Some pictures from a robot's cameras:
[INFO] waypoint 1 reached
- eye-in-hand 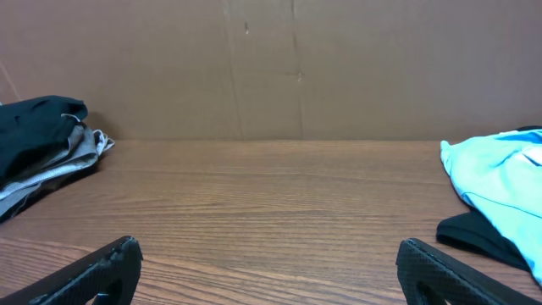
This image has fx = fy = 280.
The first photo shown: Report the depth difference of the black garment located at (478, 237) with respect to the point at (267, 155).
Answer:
about -275 mm
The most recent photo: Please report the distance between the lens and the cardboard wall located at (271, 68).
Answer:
about 593 mm
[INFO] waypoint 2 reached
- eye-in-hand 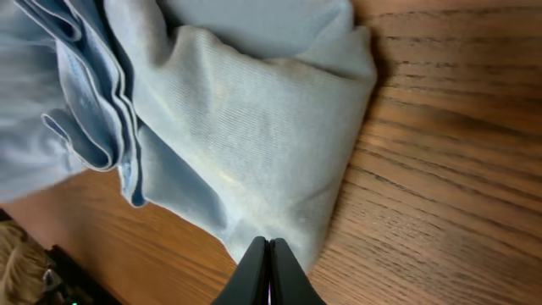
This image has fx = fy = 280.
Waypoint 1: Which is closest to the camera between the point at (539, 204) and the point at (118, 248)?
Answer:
the point at (118, 248)
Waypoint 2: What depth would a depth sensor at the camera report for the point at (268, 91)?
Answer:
about 118 mm
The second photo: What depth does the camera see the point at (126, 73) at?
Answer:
about 163 mm
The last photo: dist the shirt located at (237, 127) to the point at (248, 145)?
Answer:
about 10 mm
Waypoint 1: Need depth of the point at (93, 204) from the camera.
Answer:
about 480 mm
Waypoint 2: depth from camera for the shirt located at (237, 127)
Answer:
about 133 mm
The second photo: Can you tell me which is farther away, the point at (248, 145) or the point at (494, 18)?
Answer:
the point at (248, 145)
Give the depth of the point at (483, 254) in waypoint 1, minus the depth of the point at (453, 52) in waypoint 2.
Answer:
209 mm
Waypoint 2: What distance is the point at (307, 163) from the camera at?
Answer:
about 124 mm
